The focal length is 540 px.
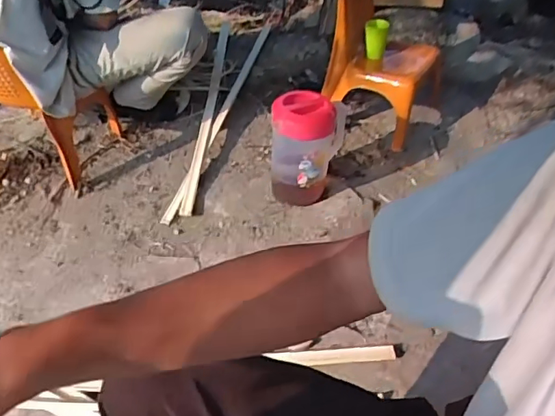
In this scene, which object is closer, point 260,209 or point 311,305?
point 311,305

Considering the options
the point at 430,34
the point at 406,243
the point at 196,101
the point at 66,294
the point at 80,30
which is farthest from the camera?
the point at 430,34

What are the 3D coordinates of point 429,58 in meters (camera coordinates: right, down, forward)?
(0.468, -0.460, 1.652)

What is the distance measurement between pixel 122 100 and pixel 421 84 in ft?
3.232

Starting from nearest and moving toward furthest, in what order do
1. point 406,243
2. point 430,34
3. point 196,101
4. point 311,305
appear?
point 406,243 < point 311,305 < point 196,101 < point 430,34

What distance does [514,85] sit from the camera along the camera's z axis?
2.006 m

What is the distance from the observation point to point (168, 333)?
35.4 centimetres

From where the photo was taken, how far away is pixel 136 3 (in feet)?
7.229

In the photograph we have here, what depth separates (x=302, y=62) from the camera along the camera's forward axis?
2.024 meters

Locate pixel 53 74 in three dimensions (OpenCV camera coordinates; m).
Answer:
(-0.548, -0.327, 1.310)

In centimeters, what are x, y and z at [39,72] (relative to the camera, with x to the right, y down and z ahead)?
(-57.4, -32.6, 129.2)

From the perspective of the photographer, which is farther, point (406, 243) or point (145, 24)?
point (145, 24)

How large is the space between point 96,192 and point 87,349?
122.1 centimetres

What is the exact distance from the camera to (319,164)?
1428 mm

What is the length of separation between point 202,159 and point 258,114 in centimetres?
30.6

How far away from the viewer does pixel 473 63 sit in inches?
81.01

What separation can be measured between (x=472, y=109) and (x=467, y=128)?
0.109 meters

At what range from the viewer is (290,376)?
545 mm

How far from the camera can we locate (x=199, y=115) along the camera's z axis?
1.754 meters

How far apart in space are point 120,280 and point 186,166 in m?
0.497

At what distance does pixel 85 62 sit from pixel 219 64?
0.634 metres

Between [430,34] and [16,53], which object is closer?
[16,53]

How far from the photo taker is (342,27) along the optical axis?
5.136ft
